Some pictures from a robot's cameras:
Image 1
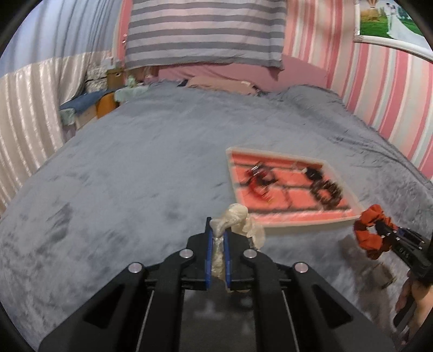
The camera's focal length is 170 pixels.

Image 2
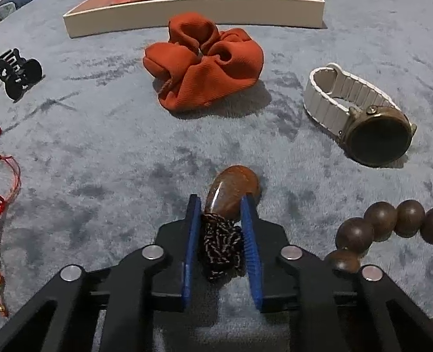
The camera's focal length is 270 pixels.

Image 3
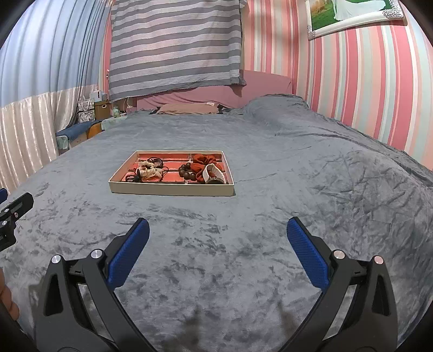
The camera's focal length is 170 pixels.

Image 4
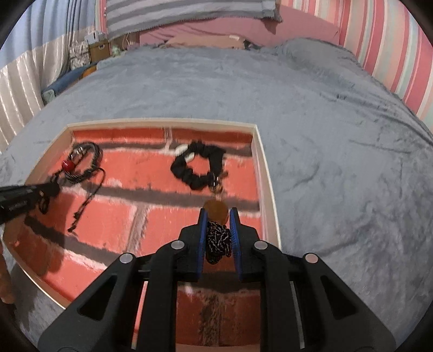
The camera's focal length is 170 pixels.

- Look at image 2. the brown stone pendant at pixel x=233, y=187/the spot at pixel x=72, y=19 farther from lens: the spot at pixel x=72, y=19
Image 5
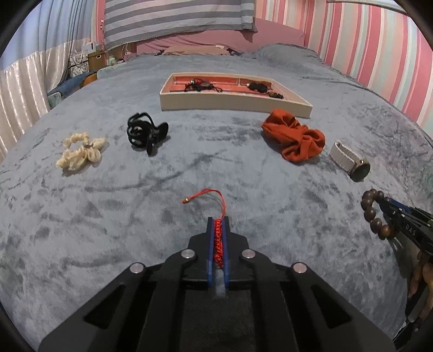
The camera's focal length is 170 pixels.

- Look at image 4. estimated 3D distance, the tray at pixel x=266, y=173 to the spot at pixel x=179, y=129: 13.3 cm
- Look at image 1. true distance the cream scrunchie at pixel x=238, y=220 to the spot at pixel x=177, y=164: 31.3 cm
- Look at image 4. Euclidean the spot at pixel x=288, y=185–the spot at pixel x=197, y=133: 13.7 cm
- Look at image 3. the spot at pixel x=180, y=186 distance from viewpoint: 39.7 cm
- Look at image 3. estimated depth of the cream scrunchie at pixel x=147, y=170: 46.3 cm
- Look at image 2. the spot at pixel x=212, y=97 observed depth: 16.6 cm
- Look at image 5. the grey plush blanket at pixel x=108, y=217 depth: 13.4 cm
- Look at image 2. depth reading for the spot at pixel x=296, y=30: 25.6 cm
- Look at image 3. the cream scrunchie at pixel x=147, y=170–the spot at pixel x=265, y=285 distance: 41.8 cm
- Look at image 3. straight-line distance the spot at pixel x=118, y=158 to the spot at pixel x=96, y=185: 22.6 cm
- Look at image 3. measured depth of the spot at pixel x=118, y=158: 61.5 cm
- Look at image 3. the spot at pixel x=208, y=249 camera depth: 27.5 cm
